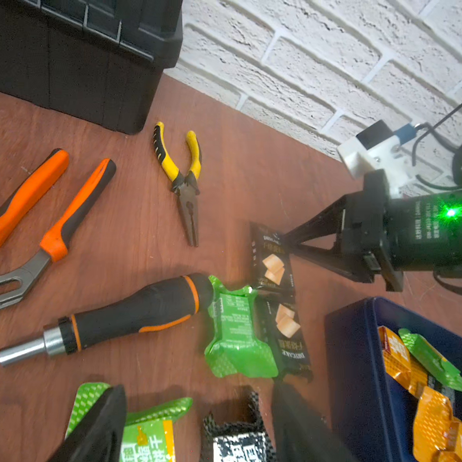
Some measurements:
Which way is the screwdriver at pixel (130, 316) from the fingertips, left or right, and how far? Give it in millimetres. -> left: 51
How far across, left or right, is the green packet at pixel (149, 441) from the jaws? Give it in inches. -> left: 1.3
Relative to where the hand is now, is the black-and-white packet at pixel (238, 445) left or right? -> right
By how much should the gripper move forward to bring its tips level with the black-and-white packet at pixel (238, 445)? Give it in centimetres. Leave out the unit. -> 4.2
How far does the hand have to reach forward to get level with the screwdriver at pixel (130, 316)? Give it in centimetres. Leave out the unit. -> 8.6
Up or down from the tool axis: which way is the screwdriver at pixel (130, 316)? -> down
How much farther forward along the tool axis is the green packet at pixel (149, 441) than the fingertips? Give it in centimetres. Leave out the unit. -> 3.3
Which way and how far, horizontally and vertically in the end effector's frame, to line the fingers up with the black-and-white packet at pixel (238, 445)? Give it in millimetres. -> right: 26; down: 114
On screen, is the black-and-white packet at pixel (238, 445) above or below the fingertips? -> below
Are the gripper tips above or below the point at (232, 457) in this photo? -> above
